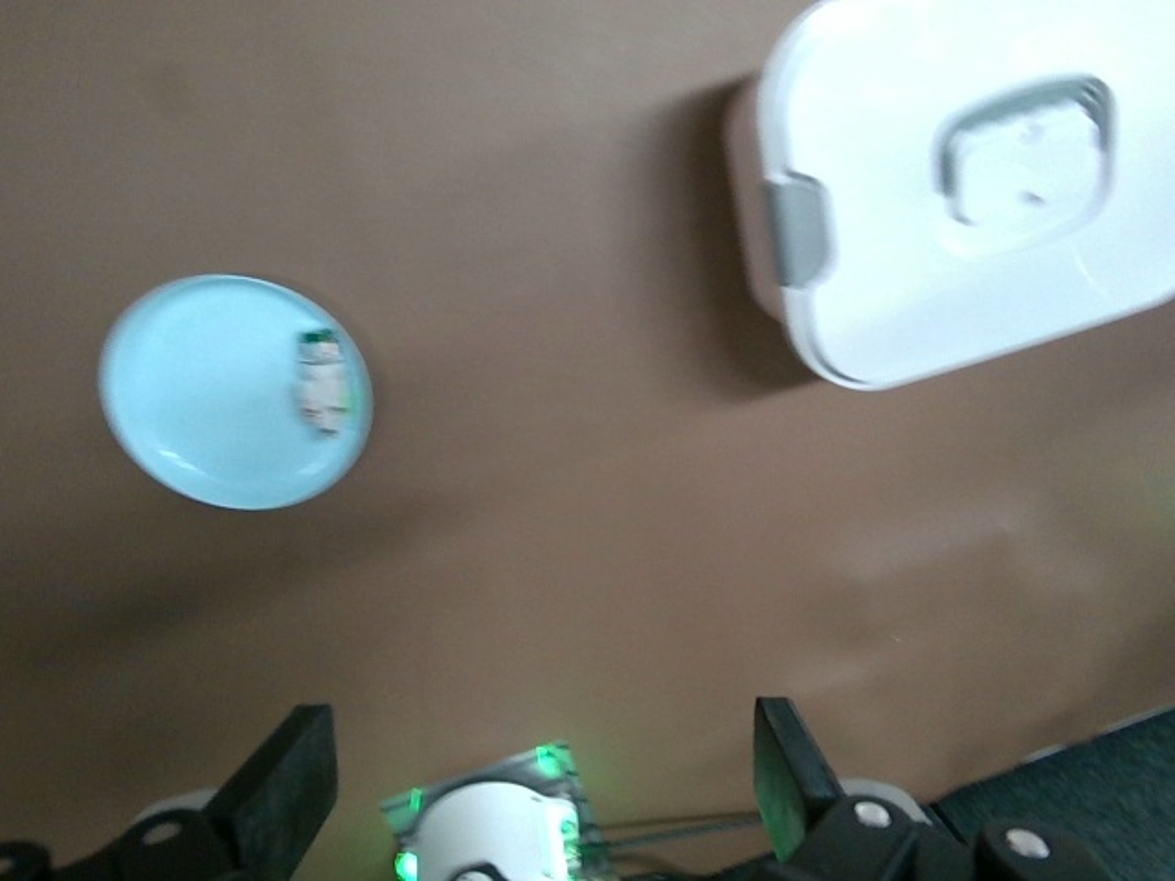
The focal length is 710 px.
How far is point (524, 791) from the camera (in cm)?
72.1
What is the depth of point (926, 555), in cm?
73.1
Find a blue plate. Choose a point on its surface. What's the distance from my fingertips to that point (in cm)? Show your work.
Where the fingertips would meet: at (549, 716), depth: about 16.4 cm
Blue plate: at (197, 377), depth: about 54.1 cm
Forward = object depth - fingertip depth = 54.1 - 16.4 = 37.7 cm
Right of the fingertips: about -29.3 cm
Down from the fingertips: about -11.6 cm
Distance = sqrt(forward^2 + right^2 + down^2) = sqrt(37.7^2 + (-29.3)^2 + (-11.6)^2) = 49.1 cm
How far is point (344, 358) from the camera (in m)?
0.542
